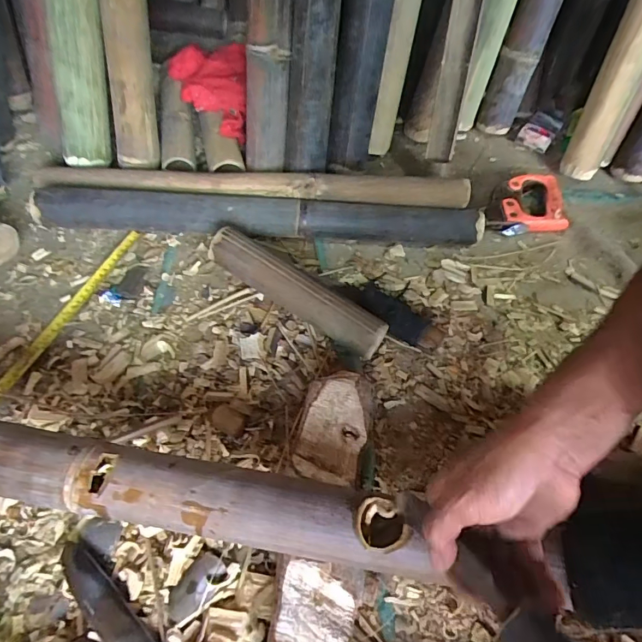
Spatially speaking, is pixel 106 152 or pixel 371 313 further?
pixel 106 152

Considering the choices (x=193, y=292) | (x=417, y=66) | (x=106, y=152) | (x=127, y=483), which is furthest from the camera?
(x=417, y=66)

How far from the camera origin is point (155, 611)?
411mm

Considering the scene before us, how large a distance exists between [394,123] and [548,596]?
73.4 cm

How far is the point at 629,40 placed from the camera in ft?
2.105

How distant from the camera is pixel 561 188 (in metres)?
0.754

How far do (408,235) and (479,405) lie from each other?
26.6 centimetres

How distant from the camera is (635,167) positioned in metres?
0.755

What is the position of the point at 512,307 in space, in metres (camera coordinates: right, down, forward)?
(0.279, -0.020, 0.635)

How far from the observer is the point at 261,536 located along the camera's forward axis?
376mm

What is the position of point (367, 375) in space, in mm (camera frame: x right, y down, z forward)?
(60, 70, 562)

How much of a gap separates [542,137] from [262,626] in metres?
0.869

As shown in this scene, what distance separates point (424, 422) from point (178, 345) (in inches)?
12.88

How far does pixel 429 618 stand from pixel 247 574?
184 mm

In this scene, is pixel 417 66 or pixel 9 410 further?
pixel 417 66

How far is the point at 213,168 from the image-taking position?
689 millimetres

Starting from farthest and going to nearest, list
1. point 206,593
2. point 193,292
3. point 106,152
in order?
point 106,152
point 193,292
point 206,593

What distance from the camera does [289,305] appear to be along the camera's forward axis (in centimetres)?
56.6

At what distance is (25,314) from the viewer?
0.575 m

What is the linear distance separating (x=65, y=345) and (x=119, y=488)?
0.263 m

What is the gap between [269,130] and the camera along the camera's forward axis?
0.654m

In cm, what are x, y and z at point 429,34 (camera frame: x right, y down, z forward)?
(18.1, -48.0, 73.0)
